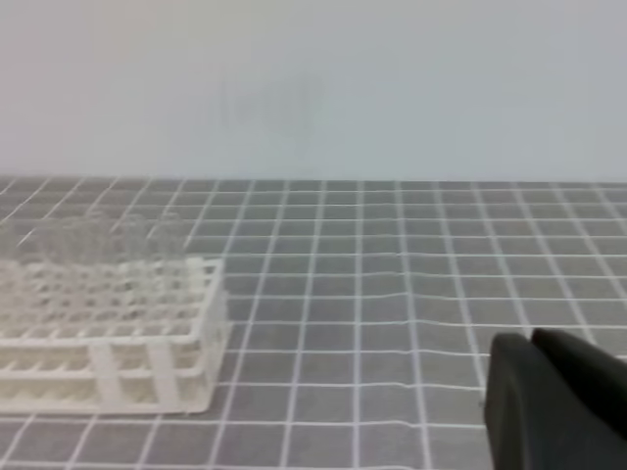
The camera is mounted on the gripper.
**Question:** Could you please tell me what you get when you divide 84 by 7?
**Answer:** Dividing 84 by 7 gives 12.

**Question:** i need the depth for point (x=62, y=91)
Round it.
**Answer:** Roughly 30 in

**Question:** From where this photo was taken, how far away is point (x=582, y=195)? Round it.
**Answer:** Roughly 28 in

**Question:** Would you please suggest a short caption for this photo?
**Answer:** White rack with clear tubes on a gridded surface

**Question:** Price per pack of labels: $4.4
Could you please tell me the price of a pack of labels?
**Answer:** $4.4 per pack

**Question:** Need depth of point (x=46, y=315) from the camera. Round it.
**Answer:** Roughly 17 in

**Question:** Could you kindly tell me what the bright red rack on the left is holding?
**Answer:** The rack is actually white, not red, and it is holding clear tubes.

**Question:** What is the range offset of point (x=529, y=245) behind the holder seen at (x=119, y=363)? Round it.
**Answer:** Roughly 8 in

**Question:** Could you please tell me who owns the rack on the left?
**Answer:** Sorry, the photo can't show that.

